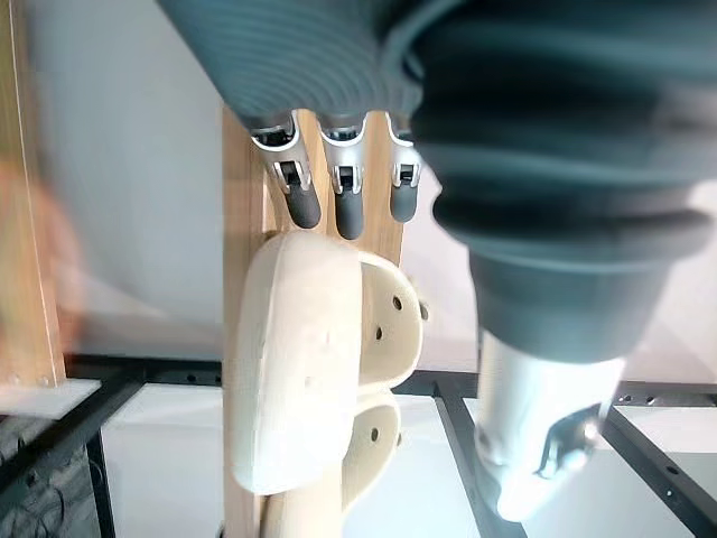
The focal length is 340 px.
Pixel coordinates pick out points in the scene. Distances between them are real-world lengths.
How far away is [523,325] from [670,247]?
2.5 cm

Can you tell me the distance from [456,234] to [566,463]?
55mm

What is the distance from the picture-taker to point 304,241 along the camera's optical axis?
105 millimetres

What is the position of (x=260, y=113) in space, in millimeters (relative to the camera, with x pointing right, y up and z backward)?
(-27, 40, -84)

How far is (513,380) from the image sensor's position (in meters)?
0.067

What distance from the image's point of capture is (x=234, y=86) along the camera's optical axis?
0.075 metres

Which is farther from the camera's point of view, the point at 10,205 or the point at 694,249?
the point at 10,205

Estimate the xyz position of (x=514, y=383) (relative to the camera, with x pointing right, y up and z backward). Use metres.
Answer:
(0.029, -0.021, -0.066)

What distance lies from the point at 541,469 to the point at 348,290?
71 millimetres

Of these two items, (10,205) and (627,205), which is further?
(10,205)

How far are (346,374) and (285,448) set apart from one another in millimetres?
28

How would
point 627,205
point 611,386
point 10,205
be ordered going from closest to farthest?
point 627,205 < point 611,386 < point 10,205

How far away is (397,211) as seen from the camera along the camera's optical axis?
186mm

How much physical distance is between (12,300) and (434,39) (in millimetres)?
422

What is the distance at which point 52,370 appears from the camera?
32.4 cm

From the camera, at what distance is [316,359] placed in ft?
0.327

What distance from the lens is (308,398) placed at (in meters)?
0.095

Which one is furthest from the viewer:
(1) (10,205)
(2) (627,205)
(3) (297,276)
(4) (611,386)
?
(1) (10,205)

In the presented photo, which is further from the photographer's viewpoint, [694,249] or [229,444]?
[229,444]

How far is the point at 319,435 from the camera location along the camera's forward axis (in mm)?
96

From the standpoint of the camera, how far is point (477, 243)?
64 millimetres

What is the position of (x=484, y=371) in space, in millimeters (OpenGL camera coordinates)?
(29, -24, -85)

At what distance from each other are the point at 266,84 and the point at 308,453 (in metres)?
0.092
